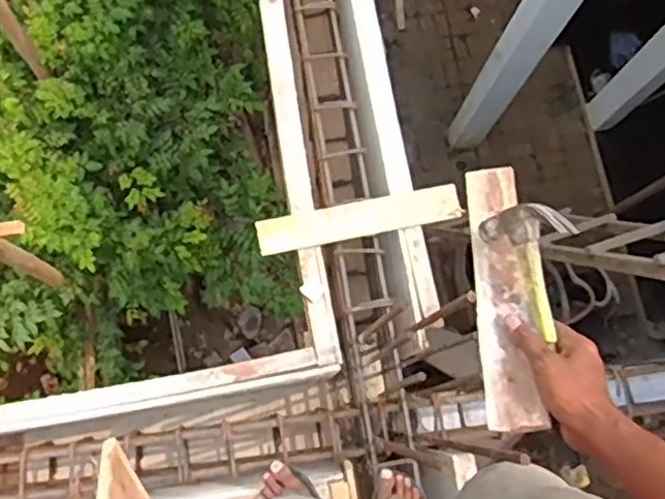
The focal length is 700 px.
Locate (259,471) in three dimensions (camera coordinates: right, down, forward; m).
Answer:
(-0.155, 0.470, 1.505)

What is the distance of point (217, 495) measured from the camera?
1393 millimetres

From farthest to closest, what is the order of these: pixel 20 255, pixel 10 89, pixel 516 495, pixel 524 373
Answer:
pixel 10 89, pixel 20 255, pixel 516 495, pixel 524 373

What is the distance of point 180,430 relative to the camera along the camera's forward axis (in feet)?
5.198

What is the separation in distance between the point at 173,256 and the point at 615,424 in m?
2.233

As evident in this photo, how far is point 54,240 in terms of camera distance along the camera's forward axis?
2436 mm

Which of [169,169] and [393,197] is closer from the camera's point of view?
[393,197]

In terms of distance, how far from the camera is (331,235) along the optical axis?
1.520m

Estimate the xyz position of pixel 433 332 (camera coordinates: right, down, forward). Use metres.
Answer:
(0.218, 0.179, 1.562)

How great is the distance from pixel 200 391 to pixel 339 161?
72.4 cm

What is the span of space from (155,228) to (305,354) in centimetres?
136.2

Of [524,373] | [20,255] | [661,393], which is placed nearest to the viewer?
[524,373]

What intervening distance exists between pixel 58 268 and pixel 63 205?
0.798 ft

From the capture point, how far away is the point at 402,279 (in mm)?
1540

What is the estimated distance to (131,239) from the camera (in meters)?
2.632

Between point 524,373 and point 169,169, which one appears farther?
point 169,169

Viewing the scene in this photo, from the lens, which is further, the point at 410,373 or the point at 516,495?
the point at 410,373

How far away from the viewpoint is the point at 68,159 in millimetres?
2775

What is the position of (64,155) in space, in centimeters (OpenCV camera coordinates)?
(-108.4, -38.0, 276.7)

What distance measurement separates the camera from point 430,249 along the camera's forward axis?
151.7 centimetres

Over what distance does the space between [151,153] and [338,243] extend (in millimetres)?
1409

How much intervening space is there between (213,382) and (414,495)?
1.489 ft

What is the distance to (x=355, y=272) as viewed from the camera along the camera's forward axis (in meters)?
1.738
